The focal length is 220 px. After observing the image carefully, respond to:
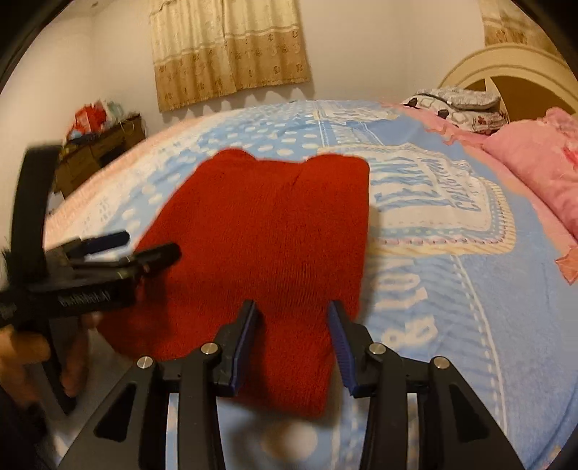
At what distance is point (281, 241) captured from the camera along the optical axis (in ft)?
0.496

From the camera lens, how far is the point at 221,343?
8.0 centimetres

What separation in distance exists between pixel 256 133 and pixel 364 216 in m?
0.481

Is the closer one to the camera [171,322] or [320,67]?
[171,322]

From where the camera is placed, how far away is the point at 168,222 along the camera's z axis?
0.181m

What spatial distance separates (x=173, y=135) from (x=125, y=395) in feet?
3.341

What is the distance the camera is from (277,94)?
1652 millimetres

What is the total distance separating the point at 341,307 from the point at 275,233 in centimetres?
7.3

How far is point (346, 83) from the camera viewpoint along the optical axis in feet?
4.981

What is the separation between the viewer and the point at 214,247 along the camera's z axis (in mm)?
157

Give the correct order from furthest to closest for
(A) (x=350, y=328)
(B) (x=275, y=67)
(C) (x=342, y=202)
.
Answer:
(B) (x=275, y=67), (C) (x=342, y=202), (A) (x=350, y=328)

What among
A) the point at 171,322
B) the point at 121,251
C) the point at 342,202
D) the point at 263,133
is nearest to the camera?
the point at 171,322

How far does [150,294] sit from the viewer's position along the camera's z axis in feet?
0.464

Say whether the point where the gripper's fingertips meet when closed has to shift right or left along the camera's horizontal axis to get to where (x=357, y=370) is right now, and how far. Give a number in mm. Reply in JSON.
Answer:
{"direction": "right", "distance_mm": 22}

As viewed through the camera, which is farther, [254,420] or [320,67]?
[320,67]

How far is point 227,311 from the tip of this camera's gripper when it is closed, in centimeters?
4.1

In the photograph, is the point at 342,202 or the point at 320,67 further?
the point at 320,67

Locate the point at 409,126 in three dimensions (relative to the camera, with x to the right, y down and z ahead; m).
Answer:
(0.346, -0.359, 0.516)

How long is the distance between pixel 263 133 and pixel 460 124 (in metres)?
0.801

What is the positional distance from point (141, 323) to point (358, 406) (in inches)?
6.07

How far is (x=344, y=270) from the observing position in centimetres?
13.6

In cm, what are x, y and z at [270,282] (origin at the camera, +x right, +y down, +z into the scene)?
(-1.3, 2.0, 13.6)

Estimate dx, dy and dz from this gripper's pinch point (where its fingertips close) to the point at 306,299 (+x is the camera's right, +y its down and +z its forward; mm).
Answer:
(8, -8, -1)

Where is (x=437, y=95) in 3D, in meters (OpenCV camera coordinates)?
(0.731, -0.773, 0.738)

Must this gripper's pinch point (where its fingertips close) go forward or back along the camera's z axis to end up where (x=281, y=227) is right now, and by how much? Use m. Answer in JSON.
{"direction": "forward", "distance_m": 0.029}

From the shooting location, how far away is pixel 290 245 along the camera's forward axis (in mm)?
148

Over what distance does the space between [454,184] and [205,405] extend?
37.2cm
